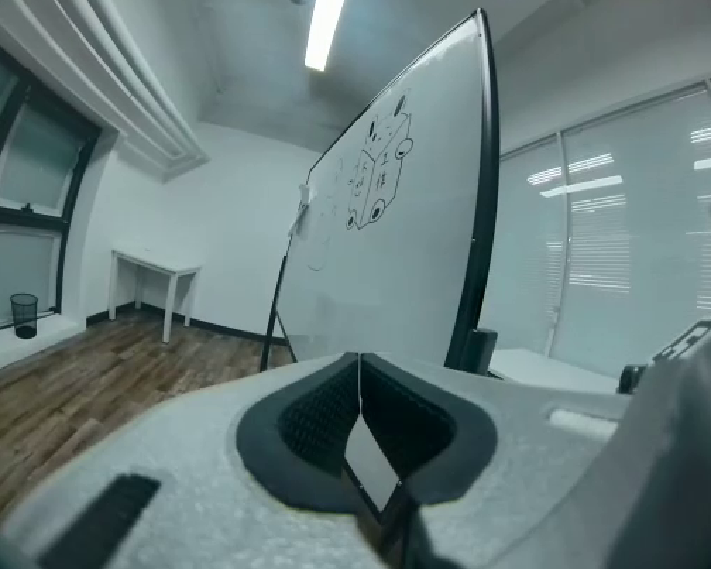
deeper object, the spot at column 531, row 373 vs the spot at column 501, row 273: spot at column 501, row 273
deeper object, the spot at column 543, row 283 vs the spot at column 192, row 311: spot at column 192, row 311
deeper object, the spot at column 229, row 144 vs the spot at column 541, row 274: spot at column 229, row 144
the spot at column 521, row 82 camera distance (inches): 45.1
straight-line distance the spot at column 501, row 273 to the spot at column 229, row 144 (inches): 131.3
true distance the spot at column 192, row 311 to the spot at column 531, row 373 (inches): 126.3
